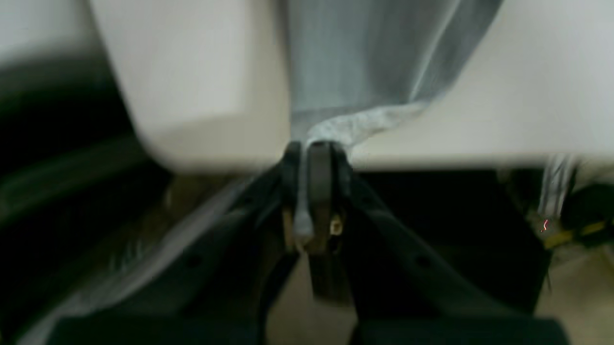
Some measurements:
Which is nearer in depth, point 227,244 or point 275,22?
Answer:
point 227,244
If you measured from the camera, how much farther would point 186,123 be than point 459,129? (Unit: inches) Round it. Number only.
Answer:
4
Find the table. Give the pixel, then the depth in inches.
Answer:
191,95, 10 inches
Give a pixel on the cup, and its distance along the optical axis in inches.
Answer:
no cup in view
